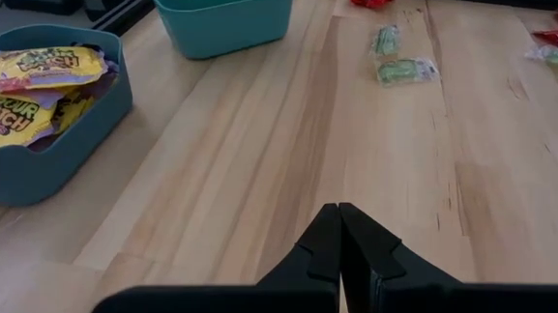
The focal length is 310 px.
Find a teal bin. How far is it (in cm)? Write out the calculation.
Pixel: (221, 20)
Endpoints: (163, 23), (288, 23)
Apparent span = 288 − 163 = 125 px
Actual span ≈ 14.0 cm
Distance from the camera = focal length × actual span / apparent span = 310 × 14.0 / 125 = 34.7 cm
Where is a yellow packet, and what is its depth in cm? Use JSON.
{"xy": [22, 119], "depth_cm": 21.2}
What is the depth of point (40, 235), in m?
0.207
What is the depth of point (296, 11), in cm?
45.1
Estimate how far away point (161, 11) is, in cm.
31.4
